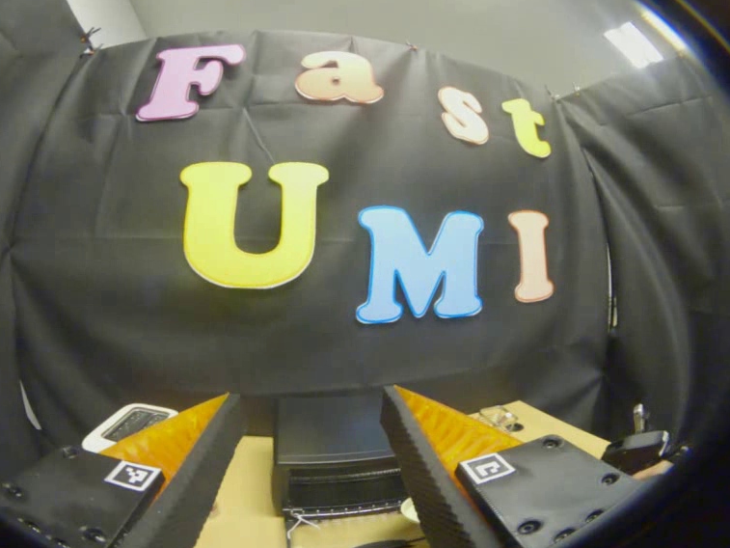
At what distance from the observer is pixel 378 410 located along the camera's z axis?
531mm

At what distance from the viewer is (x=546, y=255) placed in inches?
35.87

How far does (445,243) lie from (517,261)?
28.0 centimetres

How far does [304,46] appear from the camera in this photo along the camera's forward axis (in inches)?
27.50

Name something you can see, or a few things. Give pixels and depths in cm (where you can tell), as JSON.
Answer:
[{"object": "black electric oven", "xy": [332, 455], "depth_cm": 36.9}, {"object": "table", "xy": [244, 521]}]

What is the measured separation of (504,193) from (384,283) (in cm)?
51.4

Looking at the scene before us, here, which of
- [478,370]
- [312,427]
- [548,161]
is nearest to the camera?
[312,427]

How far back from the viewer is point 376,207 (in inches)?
28.84

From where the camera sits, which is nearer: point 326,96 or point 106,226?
point 106,226

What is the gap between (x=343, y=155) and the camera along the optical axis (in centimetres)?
72.1

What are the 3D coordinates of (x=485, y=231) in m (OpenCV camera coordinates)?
(0.350, -0.132, 0.831)

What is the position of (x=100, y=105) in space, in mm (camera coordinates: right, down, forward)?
(-722, -552, 501)

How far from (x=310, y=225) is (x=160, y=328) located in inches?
17.35

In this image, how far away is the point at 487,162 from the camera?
33.42 inches

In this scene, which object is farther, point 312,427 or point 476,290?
point 476,290

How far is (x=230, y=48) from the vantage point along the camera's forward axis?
637mm

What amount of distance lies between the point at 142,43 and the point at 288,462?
1.32 meters

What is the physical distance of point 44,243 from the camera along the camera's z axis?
44.9 cm
